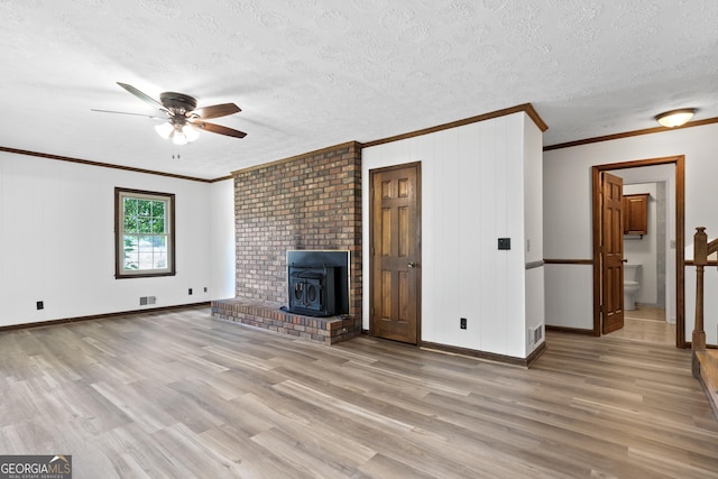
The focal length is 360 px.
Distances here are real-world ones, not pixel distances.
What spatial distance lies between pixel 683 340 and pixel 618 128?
7.69ft

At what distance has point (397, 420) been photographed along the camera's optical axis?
2316 mm

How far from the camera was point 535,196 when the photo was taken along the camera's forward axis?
3.66 metres

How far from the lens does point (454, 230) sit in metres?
3.74

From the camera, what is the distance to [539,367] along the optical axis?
3285 mm

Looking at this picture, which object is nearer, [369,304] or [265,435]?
[265,435]

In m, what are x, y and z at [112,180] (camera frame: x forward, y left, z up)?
(5.75, 3.90, 0.94)

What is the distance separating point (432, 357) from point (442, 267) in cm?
92

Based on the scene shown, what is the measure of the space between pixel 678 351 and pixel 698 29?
3.11 meters

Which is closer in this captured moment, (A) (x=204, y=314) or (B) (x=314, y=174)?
(B) (x=314, y=174)

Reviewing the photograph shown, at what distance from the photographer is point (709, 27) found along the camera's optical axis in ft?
6.91

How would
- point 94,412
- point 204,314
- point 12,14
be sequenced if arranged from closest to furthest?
point 12,14 → point 94,412 → point 204,314

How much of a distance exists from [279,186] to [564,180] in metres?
3.85

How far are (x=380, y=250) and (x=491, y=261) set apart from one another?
4.39 feet

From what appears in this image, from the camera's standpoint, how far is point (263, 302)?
555 centimetres

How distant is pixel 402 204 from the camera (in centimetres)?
416

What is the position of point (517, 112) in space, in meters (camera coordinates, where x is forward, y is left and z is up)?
(3.33, -1.45, 1.16)

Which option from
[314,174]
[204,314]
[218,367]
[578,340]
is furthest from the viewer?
[204,314]

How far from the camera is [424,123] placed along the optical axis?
378 centimetres

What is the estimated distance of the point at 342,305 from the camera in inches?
180

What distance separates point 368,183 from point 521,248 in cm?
194

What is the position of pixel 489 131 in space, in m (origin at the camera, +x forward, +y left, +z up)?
(3.50, -1.26, 1.04)

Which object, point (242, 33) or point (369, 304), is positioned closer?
point (242, 33)
